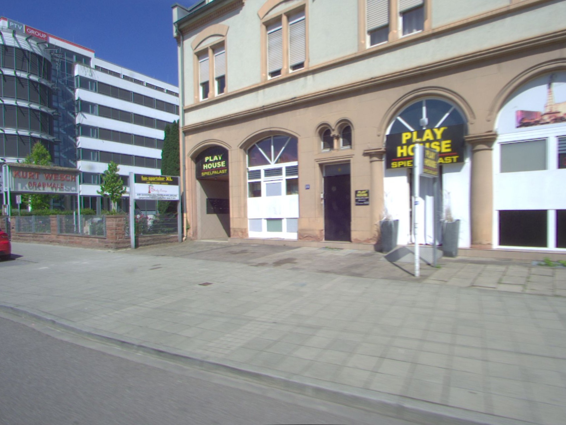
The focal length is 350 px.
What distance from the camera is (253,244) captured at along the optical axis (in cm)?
1289

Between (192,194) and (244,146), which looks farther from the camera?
(192,194)

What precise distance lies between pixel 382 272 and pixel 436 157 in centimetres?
368

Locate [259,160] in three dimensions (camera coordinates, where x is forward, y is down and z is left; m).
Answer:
(13.75, -1.96, 0.89)

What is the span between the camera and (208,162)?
605 inches

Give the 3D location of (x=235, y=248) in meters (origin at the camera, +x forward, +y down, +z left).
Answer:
(11.95, 1.20, 1.59)

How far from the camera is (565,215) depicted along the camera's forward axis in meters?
7.44

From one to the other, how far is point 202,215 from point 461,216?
1183 centimetres

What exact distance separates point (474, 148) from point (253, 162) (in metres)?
8.06

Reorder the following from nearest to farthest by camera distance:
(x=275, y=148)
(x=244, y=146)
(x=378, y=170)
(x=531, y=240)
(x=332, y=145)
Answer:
(x=531, y=240) → (x=378, y=170) → (x=332, y=145) → (x=275, y=148) → (x=244, y=146)

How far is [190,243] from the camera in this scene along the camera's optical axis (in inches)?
585

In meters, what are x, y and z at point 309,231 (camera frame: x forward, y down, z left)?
(12.06, 0.64, -0.93)

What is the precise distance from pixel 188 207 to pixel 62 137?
145 ft

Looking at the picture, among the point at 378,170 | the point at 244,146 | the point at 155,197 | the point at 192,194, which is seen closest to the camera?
the point at 378,170

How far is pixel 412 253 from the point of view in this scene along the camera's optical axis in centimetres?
874

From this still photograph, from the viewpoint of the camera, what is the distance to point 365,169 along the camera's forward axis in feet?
34.5

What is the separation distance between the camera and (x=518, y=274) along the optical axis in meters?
6.50

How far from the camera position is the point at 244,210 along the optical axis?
14.1 metres

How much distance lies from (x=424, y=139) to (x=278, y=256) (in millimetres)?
5090

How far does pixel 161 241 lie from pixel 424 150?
11.7 meters

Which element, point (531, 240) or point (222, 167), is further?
point (222, 167)

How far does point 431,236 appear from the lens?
8670mm

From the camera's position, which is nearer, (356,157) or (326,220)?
(356,157)
